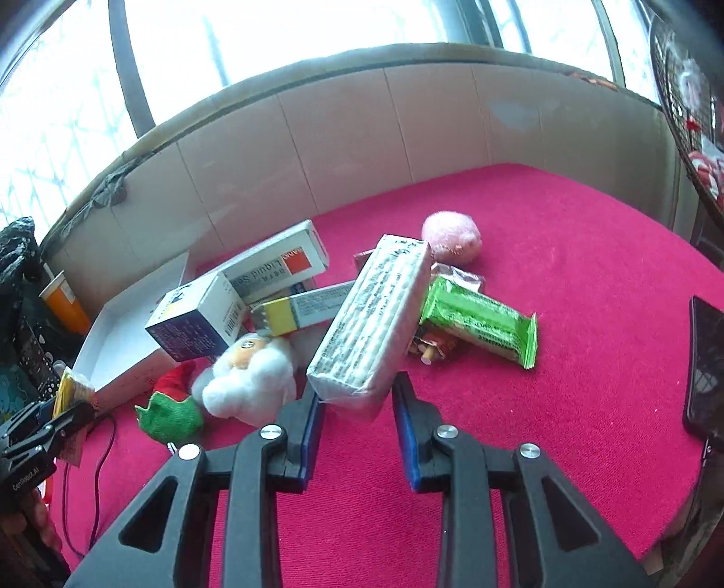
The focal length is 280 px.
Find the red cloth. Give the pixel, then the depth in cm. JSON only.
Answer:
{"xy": [566, 281], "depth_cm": 21.1}

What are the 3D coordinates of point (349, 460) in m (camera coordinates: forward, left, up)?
(0.154, 0.006, -0.095)

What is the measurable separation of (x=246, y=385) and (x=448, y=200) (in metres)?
0.398

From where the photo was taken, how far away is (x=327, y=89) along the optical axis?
0.375m

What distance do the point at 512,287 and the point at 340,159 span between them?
0.381 metres

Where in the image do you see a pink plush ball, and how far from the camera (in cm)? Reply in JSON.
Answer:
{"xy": [450, 238], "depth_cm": 24.9}

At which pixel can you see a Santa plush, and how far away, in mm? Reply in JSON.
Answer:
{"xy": [249, 376], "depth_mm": 156}

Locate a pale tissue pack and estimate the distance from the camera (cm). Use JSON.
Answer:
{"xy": [376, 312], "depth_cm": 10.0}

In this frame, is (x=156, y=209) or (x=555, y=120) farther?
(x=555, y=120)

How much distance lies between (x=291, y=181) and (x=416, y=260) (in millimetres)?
431

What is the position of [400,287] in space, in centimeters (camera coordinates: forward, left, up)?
(10.4, -1.6, 0.7)

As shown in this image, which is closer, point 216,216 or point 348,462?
point 348,462

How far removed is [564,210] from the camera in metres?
0.304

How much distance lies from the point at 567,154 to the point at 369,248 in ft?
2.287

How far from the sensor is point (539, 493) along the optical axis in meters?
0.045

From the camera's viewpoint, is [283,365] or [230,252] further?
[230,252]

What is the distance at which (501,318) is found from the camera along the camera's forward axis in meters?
0.182

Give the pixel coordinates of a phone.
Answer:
[704,362]

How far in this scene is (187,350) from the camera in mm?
215

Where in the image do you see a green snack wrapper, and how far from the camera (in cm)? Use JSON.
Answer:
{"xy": [480, 326], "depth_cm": 17.9}

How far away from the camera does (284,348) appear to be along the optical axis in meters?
0.165

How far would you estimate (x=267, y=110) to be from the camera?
1.222ft

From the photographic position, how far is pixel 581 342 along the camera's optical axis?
0.161 metres
